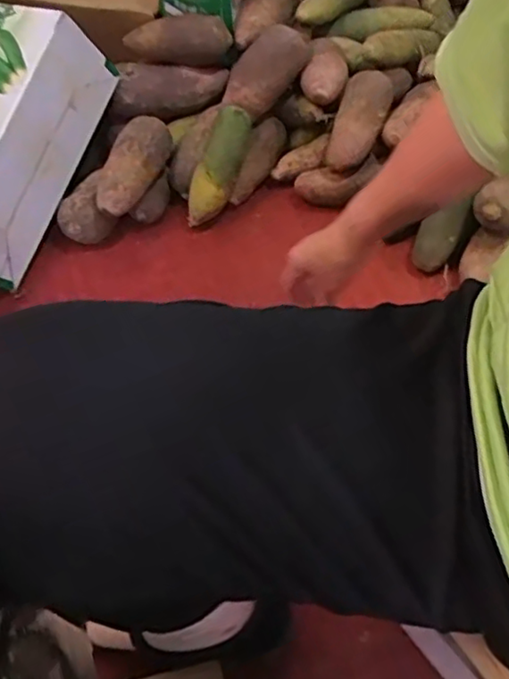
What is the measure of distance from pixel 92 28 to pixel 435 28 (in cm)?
55.2

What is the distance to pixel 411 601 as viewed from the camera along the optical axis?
0.34m

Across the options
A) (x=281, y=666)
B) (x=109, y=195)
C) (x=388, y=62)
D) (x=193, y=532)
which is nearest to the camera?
(x=193, y=532)

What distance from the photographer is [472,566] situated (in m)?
0.34

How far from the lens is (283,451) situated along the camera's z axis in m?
0.32

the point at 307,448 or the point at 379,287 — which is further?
the point at 379,287

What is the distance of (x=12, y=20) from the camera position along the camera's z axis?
2.633 ft

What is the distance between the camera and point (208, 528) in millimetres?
320

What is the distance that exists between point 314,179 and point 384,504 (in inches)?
25.14

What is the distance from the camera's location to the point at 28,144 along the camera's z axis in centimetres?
82.4

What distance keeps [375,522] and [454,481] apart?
0.05m

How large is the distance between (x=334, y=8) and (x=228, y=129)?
0.34 metres

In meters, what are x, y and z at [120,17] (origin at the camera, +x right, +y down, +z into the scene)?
(-0.214, -0.509, 0.962)

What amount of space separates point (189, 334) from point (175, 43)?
724mm

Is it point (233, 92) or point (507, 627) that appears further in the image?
point (233, 92)

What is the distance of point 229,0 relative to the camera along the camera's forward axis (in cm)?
91.4

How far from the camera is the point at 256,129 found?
92.4 centimetres

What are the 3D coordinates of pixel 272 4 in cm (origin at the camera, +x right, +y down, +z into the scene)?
(2.8, -53.4, 95.2)

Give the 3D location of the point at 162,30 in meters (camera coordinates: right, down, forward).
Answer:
(-0.138, -0.463, 0.911)

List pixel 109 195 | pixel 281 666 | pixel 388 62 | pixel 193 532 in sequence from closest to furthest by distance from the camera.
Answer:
pixel 193 532 → pixel 281 666 → pixel 109 195 → pixel 388 62

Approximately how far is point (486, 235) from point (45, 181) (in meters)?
0.60

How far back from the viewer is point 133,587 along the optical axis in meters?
0.32
